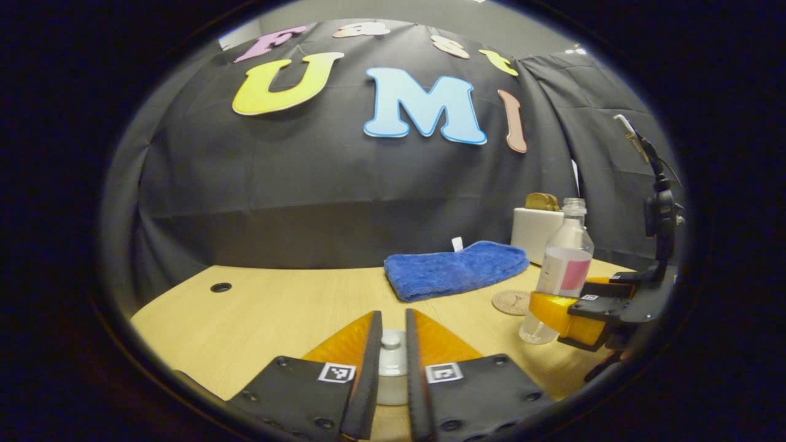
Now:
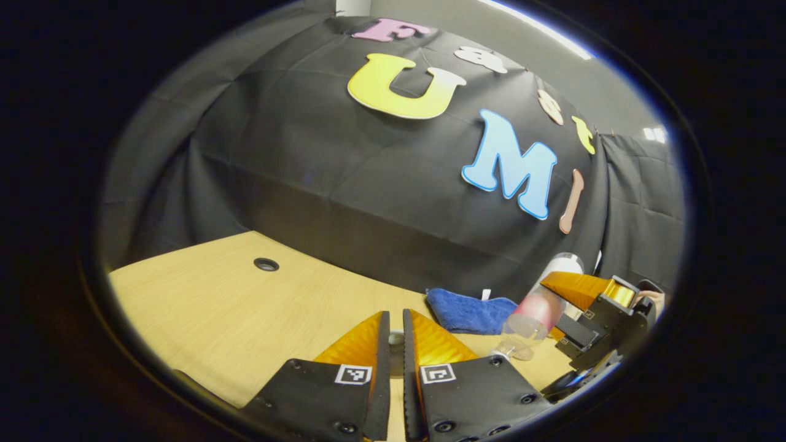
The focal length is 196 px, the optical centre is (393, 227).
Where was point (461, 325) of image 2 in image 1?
[419, 288]
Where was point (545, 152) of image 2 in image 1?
[455, 82]
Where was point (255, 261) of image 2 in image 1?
[212, 288]
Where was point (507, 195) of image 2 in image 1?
[426, 133]
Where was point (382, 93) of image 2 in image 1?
[263, 97]
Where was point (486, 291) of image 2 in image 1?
[456, 240]
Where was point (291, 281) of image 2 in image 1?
[241, 295]
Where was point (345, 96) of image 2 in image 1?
[233, 115]
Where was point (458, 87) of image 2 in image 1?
[336, 61]
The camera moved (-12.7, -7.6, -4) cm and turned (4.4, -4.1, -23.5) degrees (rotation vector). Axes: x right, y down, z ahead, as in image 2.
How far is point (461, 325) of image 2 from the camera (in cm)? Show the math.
In image 1: (419, 288)
Lens distortion: too large to triangulate
Depth ≈ 35.3 cm
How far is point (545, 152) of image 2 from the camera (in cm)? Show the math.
In image 1: (455, 82)
Lens distortion: too large to triangulate
Depth ≈ 52.3 cm
